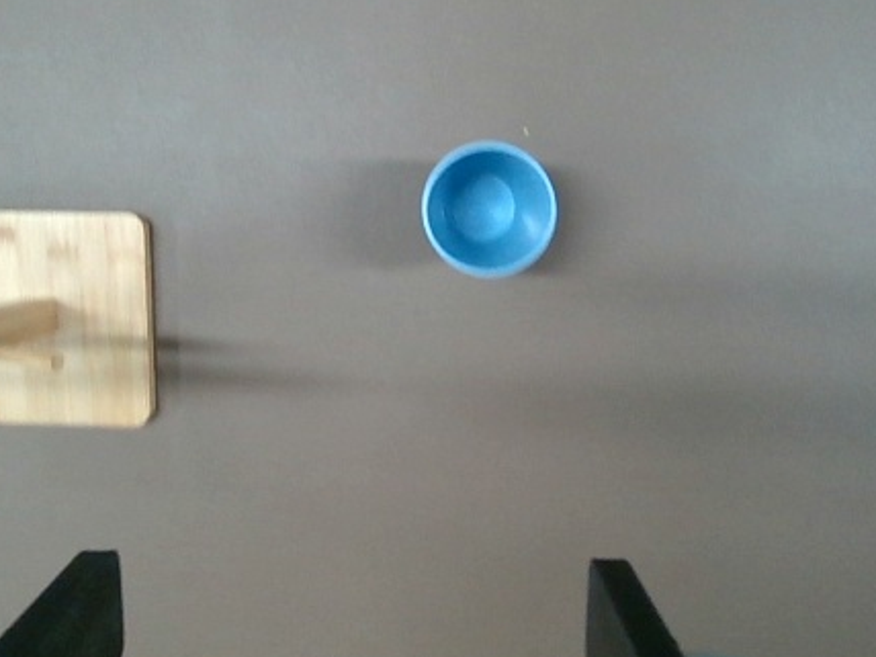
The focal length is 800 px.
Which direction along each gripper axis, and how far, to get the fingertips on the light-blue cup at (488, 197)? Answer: 69 millimeters right / 102 millimeters up / 417 millimeters forward
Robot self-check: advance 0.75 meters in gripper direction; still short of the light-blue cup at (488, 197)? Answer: nope
